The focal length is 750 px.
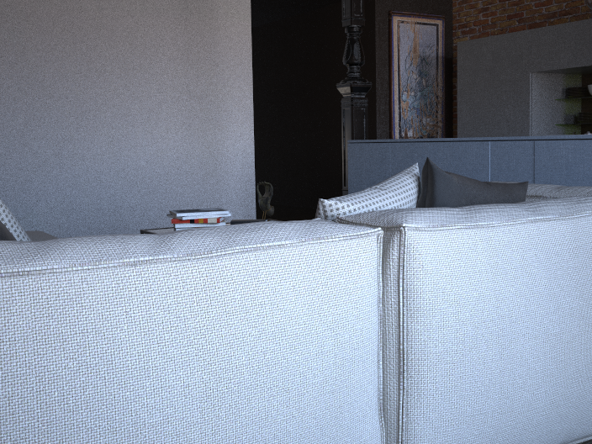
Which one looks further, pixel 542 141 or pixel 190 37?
pixel 190 37

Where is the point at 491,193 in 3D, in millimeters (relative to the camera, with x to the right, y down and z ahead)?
(579, -84, 2209)

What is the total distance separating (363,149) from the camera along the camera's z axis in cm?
513

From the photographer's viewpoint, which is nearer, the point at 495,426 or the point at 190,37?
the point at 495,426

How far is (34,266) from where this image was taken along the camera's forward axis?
1.27 metres

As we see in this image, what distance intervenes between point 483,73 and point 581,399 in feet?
18.7

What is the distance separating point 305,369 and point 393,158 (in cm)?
349

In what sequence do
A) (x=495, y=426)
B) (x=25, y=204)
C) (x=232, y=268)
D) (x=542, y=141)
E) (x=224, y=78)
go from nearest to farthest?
(x=232, y=268) < (x=495, y=426) < (x=542, y=141) < (x=25, y=204) < (x=224, y=78)

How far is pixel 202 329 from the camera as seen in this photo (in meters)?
1.39

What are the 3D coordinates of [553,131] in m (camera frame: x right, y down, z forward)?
(2.41, -0.84, 6.95)

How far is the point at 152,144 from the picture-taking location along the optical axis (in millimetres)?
6757

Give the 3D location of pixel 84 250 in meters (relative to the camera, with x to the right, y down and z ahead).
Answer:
(-0.38, 0.05, 1.35)

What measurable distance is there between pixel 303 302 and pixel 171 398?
0.33 metres

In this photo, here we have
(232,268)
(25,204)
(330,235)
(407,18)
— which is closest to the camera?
(232,268)

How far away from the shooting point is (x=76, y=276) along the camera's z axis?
1296 mm

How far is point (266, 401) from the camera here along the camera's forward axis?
1451mm

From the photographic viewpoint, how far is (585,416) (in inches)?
78.7

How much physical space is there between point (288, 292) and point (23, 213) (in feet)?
17.2

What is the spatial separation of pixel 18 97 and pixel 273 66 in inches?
171

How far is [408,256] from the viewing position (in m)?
1.67

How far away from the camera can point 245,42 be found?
7.16 meters

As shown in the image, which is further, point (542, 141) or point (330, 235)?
point (542, 141)

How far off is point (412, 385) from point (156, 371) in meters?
0.64
